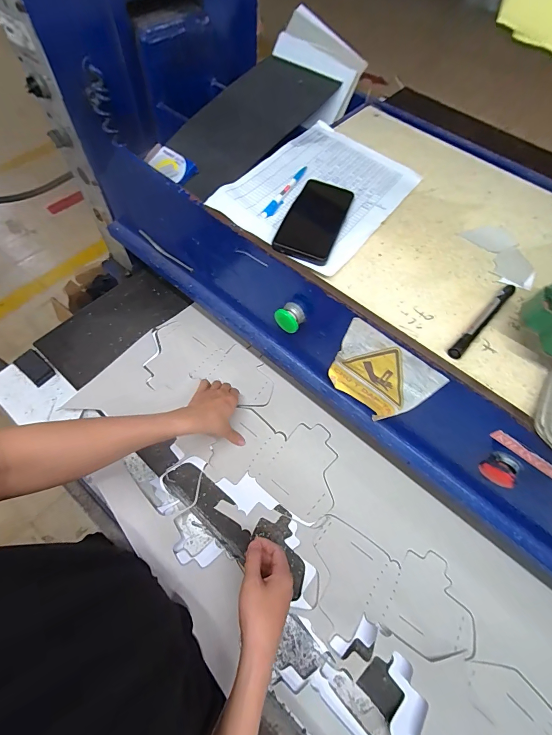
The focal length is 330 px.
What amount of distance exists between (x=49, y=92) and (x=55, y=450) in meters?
0.558

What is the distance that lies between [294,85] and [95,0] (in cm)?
33.9

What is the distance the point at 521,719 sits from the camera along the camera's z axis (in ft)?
1.550

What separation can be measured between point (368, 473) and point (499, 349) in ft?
1.077

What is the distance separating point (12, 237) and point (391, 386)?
259.3cm

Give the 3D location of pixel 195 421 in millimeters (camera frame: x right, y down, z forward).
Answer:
(-124, 83, 515)

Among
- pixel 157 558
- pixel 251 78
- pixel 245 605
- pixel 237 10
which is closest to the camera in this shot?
pixel 245 605

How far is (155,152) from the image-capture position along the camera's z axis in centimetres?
56.1

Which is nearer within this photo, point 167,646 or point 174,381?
point 167,646

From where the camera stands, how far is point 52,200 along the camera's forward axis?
2.102 m

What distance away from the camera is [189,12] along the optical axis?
1.939 ft

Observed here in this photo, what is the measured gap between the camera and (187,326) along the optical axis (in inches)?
29.82

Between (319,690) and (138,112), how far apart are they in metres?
0.973

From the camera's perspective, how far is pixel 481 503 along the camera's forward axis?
487 millimetres

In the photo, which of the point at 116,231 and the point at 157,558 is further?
the point at 116,231

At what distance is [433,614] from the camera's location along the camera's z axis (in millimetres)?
529

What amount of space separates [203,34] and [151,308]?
53.6 cm

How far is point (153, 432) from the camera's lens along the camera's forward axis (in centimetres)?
47.7

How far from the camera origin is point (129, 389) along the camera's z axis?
67.7 cm

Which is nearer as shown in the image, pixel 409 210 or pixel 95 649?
pixel 95 649

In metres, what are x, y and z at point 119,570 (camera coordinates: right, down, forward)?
(-0.167, 0.218, 0.359)

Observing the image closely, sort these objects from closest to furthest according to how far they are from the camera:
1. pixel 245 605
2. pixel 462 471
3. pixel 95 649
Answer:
pixel 95 649, pixel 245 605, pixel 462 471

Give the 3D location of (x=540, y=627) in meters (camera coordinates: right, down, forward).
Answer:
(0.409, 0.402, 0.516)
